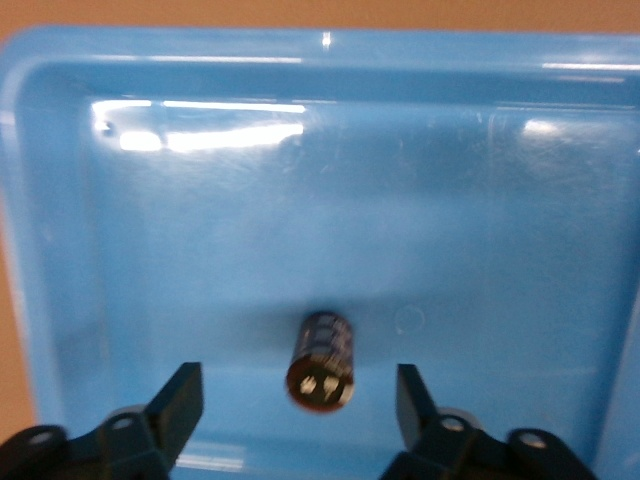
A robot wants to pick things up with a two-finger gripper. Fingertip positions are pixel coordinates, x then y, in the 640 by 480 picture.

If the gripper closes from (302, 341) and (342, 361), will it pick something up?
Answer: No

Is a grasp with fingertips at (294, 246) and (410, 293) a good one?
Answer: No

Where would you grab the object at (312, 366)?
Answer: [[272, 344], [375, 358]]

